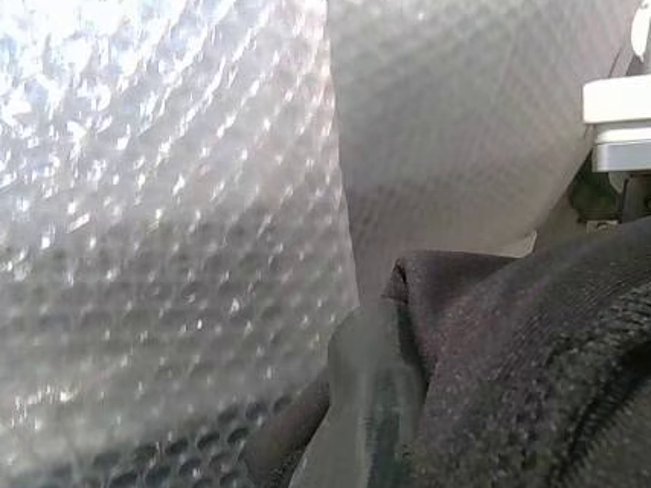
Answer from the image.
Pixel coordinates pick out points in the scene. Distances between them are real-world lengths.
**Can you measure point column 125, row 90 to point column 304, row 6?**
approx 6.2 cm

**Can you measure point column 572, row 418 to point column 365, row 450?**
approx 2.2 cm

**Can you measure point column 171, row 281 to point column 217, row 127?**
approx 4.4 cm

